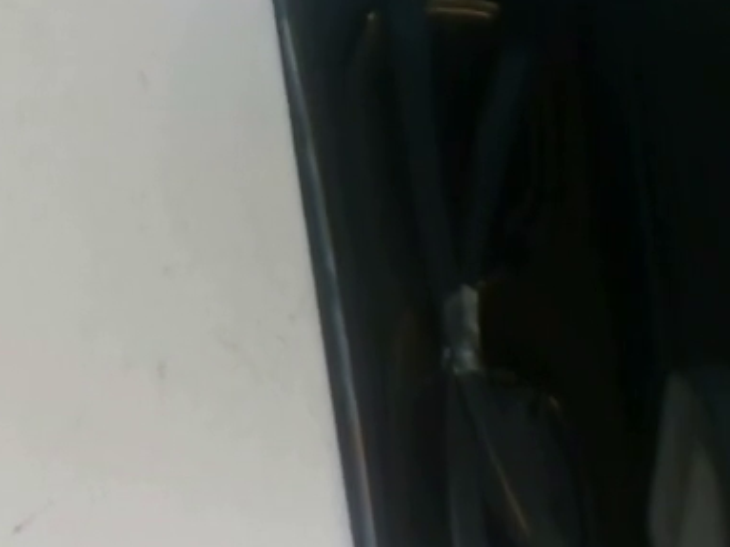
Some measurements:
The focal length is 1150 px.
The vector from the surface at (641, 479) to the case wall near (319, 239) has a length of 8cm.
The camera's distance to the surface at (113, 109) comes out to 24cm.
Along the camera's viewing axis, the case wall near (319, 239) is 23cm out.
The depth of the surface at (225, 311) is 25cm.
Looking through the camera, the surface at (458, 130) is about 23cm away.
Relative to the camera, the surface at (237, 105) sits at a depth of 24cm.
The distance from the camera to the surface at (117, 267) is 25cm.
